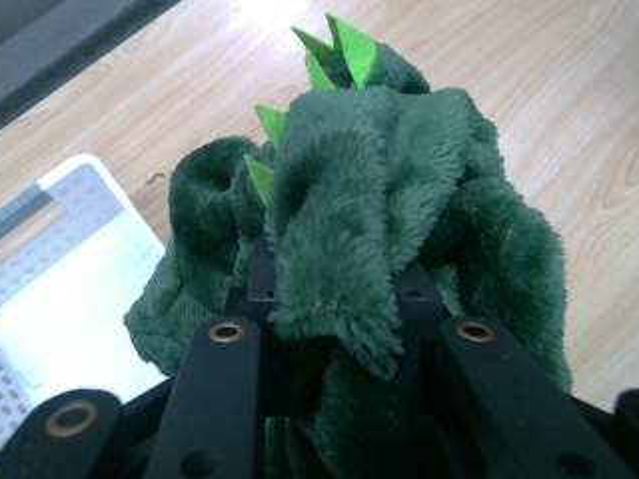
- What distance separates the spot at (244,112) from the camera? A rough figure will do.
- 0.42 m
- Give the depth of the plush toy @ (376,228) relative to the camera. A rough figure will do.
- 0.08 m
- Of the spot at (384,342) and the basket @ (8,298), which sits deeper in the scene?
- the basket @ (8,298)
- The spot at (600,304) closer than the spot at (20,30)?
- yes
- what's the gap in depth from the spot at (444,250) to the spot at (2,340)
A rough figure will do.
- 0.24 m
- How far does the camera sit from the spot at (80,384)? A rough figure will do.
- 0.32 m
